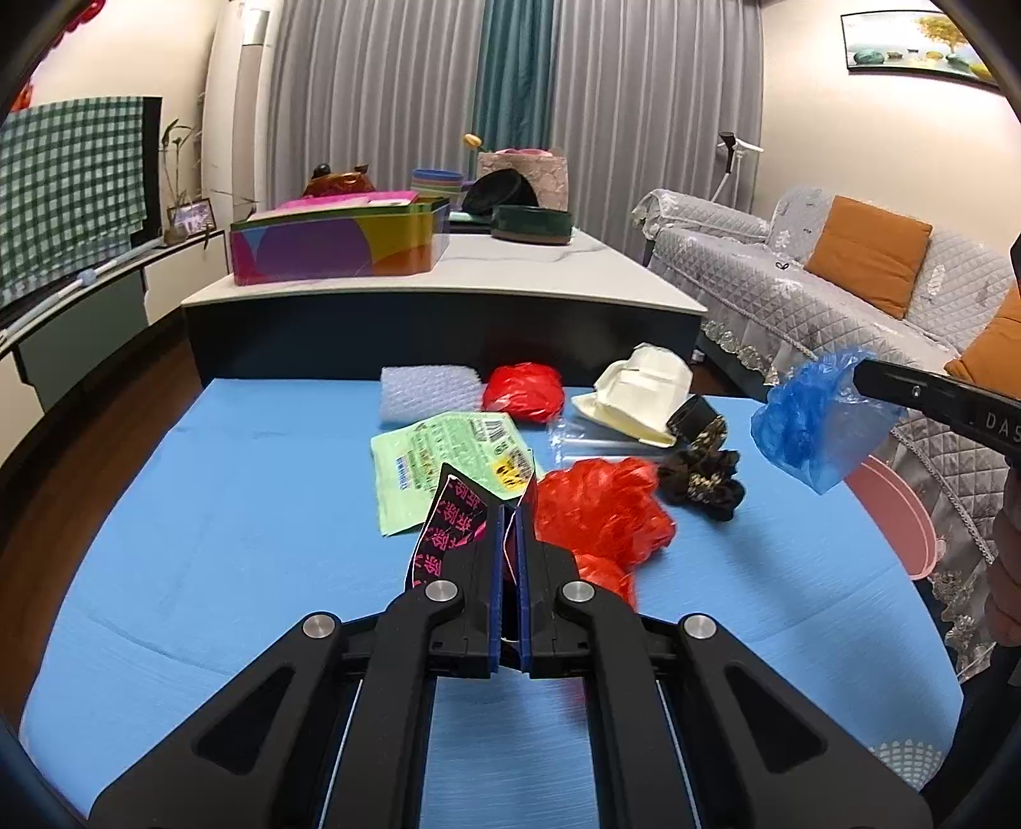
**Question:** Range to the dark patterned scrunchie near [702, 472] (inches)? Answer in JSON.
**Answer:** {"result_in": 10.4}

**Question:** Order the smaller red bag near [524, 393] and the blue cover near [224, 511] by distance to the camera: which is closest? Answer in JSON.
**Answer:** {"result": "blue cover"}

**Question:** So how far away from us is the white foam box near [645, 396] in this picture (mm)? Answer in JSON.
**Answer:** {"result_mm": 365}

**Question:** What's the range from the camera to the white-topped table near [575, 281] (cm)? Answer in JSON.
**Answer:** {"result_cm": 40.1}

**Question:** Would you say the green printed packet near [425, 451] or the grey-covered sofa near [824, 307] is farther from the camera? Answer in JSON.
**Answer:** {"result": "grey-covered sofa"}

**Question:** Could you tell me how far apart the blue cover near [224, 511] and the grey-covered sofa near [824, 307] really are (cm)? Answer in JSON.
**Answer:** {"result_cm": 106.7}

